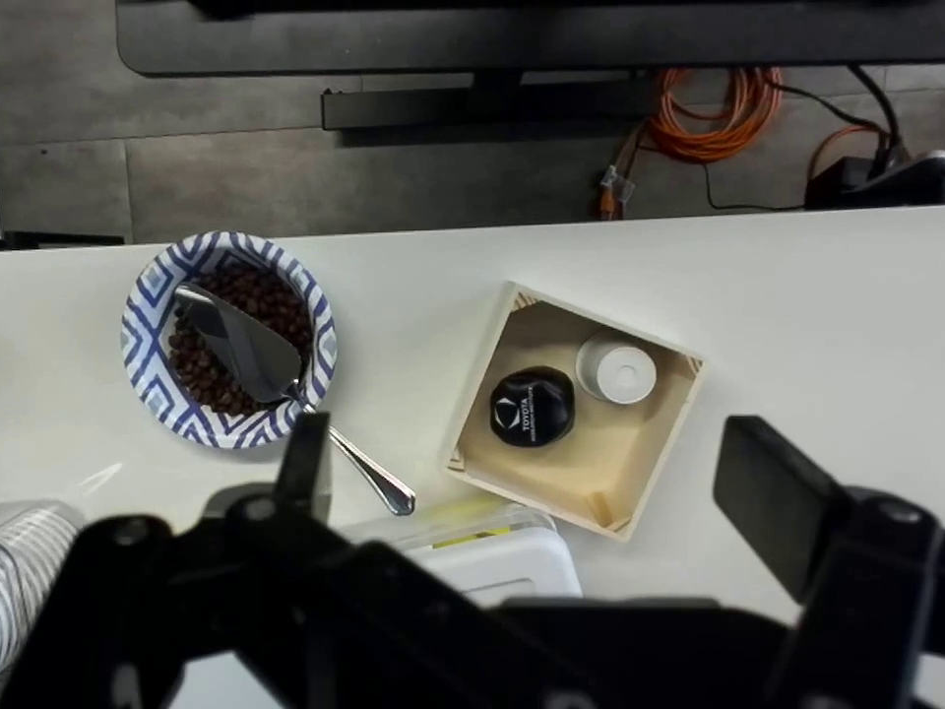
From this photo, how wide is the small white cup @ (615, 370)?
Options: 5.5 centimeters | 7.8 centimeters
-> 5.5 centimeters
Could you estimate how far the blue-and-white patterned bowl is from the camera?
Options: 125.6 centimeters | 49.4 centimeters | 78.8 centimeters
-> 49.4 centimeters
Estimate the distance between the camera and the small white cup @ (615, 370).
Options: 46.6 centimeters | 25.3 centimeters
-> 46.6 centimeters
